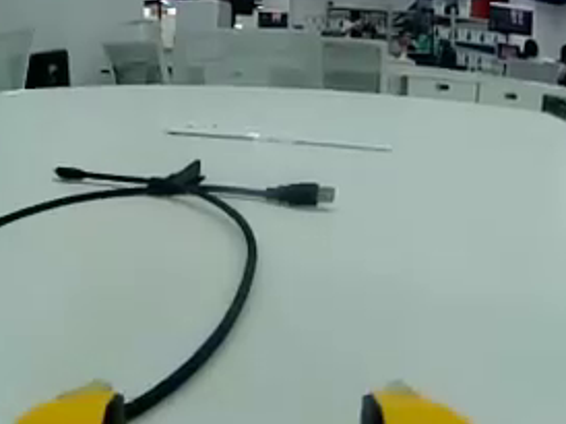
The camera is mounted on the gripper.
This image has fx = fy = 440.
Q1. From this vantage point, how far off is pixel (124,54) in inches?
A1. around 99.8 inches

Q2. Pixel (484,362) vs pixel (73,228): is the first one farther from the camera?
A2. no

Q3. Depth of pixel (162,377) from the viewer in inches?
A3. around 6.2 inches

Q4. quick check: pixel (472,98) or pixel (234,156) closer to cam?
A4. pixel (234,156)

